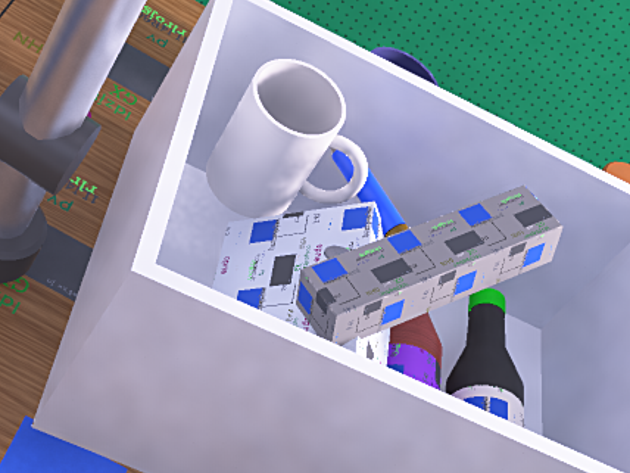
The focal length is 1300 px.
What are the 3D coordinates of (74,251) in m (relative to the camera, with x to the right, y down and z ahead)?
(-0.173, 0.011, 0.936)

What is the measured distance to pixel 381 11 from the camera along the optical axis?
1.518m

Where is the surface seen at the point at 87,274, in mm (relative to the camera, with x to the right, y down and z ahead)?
(-159, 27, 908)

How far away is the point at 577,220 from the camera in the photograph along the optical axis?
3.407ft

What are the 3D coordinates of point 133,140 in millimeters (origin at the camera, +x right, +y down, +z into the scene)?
(-143, -75, 1021)

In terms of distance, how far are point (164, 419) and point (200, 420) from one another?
2.3cm

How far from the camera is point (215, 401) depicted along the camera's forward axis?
78.9 cm

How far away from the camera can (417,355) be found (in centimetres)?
94.6

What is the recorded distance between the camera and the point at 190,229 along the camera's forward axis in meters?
1.002

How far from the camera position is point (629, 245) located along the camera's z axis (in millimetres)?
1048

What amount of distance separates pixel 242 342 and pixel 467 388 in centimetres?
27.5

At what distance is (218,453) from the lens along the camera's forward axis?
824mm

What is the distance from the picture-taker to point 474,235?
2.835 feet

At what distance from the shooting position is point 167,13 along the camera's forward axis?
116.0 centimetres
